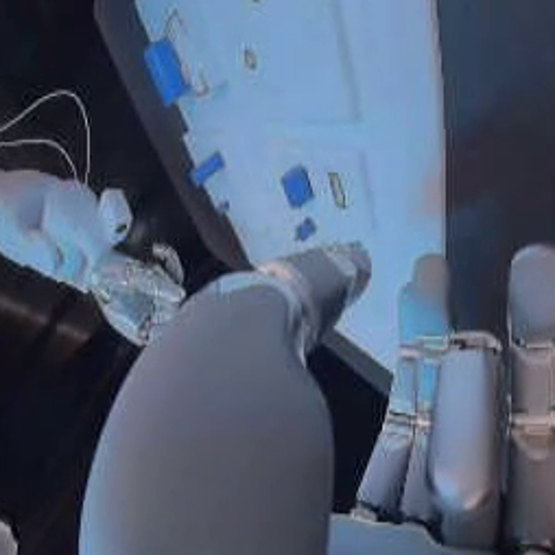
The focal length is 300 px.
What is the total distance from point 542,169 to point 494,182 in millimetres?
26

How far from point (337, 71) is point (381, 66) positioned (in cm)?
2.9

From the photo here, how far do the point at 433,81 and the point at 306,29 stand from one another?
77mm

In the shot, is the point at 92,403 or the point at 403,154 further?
the point at 92,403

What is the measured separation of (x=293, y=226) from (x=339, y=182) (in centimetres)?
11.3

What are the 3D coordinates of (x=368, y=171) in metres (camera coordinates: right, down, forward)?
(0.056, -0.056, 0.181)

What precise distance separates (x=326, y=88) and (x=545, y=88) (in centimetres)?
11.9

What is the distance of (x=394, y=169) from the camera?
165 millimetres

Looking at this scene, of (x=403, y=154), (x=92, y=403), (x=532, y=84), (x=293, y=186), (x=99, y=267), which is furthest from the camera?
(x=92, y=403)

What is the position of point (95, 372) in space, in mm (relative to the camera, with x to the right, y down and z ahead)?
(-885, 316, 1266)

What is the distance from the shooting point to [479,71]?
0.310ft

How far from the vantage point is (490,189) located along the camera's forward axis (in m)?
0.118

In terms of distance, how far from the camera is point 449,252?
161 mm

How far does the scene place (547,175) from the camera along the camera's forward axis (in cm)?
8.9

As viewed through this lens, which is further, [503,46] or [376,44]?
[376,44]

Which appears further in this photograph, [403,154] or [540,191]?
[403,154]

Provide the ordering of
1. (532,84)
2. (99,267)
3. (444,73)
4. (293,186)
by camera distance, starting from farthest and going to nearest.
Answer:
(99,267) → (293,186) → (444,73) → (532,84)

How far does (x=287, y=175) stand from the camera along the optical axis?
0.226m

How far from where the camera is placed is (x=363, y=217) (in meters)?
0.209

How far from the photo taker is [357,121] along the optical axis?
0.546ft

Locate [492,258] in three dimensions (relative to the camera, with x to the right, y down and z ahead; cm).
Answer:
(11.6, -1.3, 13.5)

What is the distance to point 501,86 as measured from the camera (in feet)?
0.294

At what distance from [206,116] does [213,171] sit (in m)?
0.054
